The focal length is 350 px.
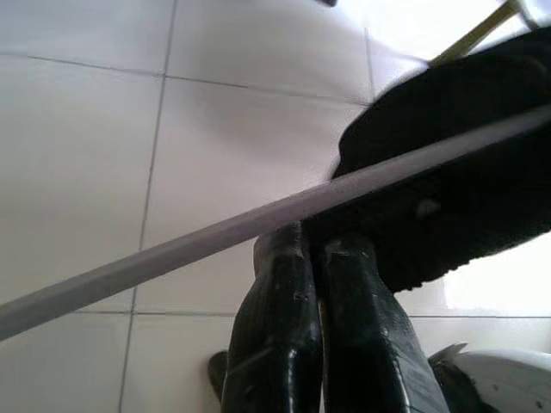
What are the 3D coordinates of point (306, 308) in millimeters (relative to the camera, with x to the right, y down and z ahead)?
(5, 17, 62)

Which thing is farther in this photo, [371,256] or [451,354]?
[451,354]

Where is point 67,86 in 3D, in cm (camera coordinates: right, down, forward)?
(-49.0, -29.6, 79.9)

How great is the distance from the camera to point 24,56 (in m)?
0.802

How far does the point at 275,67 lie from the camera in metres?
0.905

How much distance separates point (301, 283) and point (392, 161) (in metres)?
0.042

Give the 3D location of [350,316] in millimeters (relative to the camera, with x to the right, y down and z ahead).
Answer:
(13, 19, 62)

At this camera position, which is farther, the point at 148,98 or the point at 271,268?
the point at 148,98

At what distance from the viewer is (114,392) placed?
637 millimetres

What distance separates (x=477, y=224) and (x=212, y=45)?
0.925m

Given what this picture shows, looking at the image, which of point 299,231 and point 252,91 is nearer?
point 299,231

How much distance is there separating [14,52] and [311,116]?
72.1cm

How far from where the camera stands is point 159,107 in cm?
81.5

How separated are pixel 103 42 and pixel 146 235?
0.496 m

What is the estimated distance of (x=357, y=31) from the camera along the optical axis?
39.93 inches

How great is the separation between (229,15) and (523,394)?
98.7cm

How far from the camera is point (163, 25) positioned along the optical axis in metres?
0.866

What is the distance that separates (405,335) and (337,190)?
35 millimetres

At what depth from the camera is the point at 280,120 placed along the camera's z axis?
34.23 inches

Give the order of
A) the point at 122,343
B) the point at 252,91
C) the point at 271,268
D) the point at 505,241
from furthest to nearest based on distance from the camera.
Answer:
the point at 252,91, the point at 122,343, the point at 505,241, the point at 271,268

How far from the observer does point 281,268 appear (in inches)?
2.70

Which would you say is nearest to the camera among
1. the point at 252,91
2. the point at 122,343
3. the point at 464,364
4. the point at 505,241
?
the point at 505,241

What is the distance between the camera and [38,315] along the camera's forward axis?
0.228 ft
